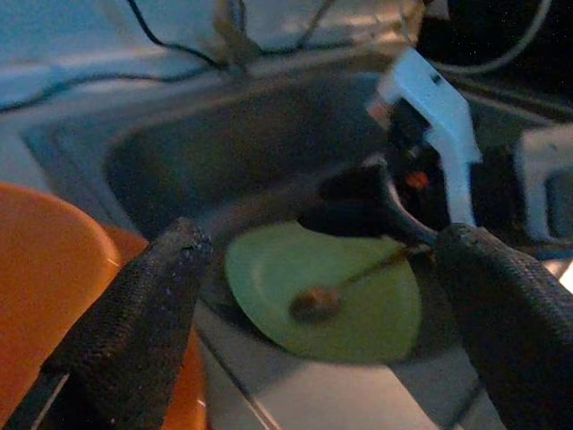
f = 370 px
Of pixel 554,328 and pixel 286,289, the one sitting further away is pixel 286,289.
Of the spoon near 317,300 and pixel 525,56, the one sitting further away is pixel 525,56.
Of pixel 475,258 and pixel 242,208, the one sitting further away is pixel 242,208.
Of pixel 141,128 and pixel 159,241, the one sitting further away is pixel 141,128.
The 3D distance between the spoon near 317,300 and pixel 554,328 comes to 34 centimetres.
Straight-line distance, pixel 141,128 to pixel 525,56: 50 centimetres.
